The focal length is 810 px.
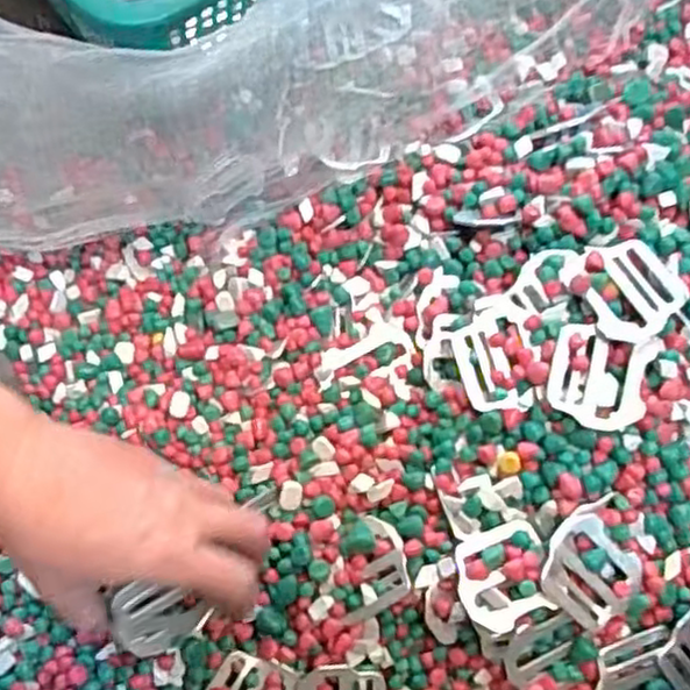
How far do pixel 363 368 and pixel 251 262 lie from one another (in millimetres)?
105

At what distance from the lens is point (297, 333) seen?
1.618 ft

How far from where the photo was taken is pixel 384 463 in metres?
0.45

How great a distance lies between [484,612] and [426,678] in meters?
0.06

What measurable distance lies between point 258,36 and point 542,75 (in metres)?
0.19

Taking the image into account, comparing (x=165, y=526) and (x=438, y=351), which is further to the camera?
(x=438, y=351)

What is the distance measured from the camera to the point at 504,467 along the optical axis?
433mm

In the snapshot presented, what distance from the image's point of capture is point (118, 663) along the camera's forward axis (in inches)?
16.16

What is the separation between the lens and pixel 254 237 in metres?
0.53

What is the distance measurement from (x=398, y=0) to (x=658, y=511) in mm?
389

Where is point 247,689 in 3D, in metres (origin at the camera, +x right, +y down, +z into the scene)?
(-0.053, 0.187, 0.415)

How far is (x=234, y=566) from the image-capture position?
0.36m

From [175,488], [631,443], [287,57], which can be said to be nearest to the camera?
[175,488]

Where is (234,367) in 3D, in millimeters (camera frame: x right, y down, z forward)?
(-67, 15, 483)

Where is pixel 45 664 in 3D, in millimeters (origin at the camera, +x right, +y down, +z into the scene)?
(-163, 175, 413)

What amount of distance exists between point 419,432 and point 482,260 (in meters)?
0.11

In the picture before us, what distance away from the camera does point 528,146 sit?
502 mm

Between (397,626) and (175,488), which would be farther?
(397,626)

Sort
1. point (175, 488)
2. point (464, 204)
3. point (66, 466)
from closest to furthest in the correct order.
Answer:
point (66, 466) < point (175, 488) < point (464, 204)

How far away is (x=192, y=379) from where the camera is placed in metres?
0.49

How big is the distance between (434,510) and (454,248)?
0.16 meters

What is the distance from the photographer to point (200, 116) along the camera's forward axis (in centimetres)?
57.8
